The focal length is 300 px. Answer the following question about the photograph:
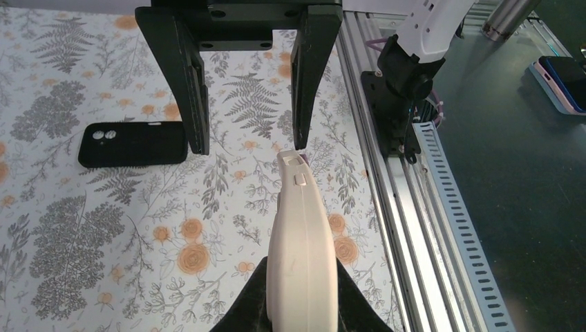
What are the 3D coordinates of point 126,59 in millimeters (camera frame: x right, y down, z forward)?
(-311, -195, 549)

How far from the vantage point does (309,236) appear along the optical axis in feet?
0.241

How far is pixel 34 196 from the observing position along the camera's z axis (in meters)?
0.399

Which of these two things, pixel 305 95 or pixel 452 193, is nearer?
pixel 305 95

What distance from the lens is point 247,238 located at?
0.410 metres

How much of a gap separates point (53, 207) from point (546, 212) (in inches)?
29.47

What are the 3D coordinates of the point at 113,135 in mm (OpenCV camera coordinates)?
(-277, -45, 456)

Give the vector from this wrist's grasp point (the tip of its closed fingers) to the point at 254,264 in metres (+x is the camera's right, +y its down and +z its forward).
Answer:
(-0.054, 0.096, 0.299)

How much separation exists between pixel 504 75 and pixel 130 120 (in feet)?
2.547

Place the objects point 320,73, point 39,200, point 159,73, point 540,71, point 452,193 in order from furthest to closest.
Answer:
point 540,71, point 159,73, point 452,193, point 39,200, point 320,73

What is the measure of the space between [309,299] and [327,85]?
0.554 m

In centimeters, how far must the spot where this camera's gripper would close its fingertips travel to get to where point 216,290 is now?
31.7

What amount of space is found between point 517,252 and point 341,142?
0.316 m

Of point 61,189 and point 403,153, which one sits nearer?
point 61,189

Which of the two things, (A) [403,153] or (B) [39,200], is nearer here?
(B) [39,200]

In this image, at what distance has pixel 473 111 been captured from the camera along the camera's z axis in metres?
0.595

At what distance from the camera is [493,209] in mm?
483

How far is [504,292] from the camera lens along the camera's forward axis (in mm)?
414

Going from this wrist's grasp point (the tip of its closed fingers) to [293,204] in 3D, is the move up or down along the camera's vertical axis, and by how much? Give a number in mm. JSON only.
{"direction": "up", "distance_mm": 24}

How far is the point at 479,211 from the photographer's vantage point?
477mm

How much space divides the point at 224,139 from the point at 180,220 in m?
0.149

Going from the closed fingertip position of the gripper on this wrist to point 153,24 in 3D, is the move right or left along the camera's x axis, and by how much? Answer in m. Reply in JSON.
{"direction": "left", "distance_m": 0.072}

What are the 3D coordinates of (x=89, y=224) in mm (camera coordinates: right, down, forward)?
(-270, 78, 391)

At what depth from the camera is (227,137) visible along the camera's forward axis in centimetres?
49.1

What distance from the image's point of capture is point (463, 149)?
1.776ft

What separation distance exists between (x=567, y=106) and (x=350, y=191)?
20.52 inches

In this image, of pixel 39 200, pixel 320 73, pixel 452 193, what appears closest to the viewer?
pixel 320 73
